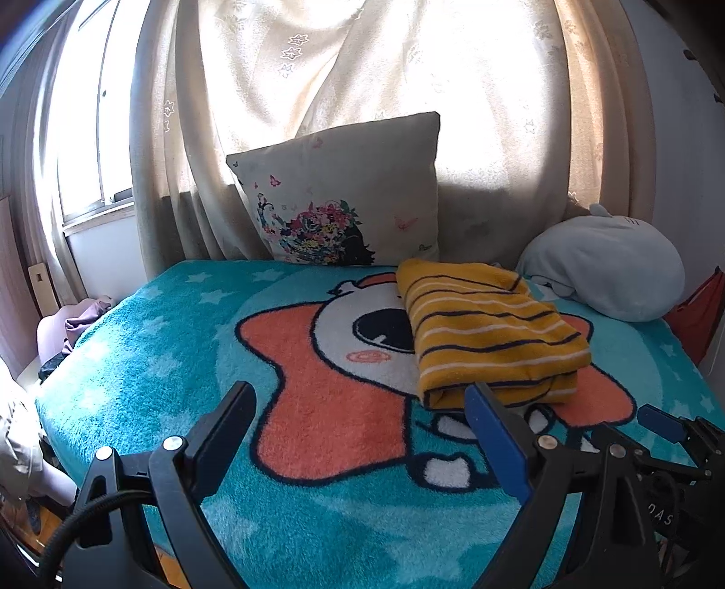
From the lens, the surface at (399, 229) is about forty-five centimetres away.
A straight line from the surface at (399, 229) to the surface at (166, 113) would be fifty-nine centimetres long.
From the lens, the surface at (248, 168) is about forty-one centimetres away.
From where the picture was taken, the surface at (438, 330) is about twenty-six centimetres away.
In camera coordinates, the surface at (476, 153) has a depth of forty-three centimetres.
From the viewpoint of this photo, the surface at (513, 211) is forty-nine centimetres away.
The picture puts the surface at (360, 210) at a depth of forty-two centimetres.
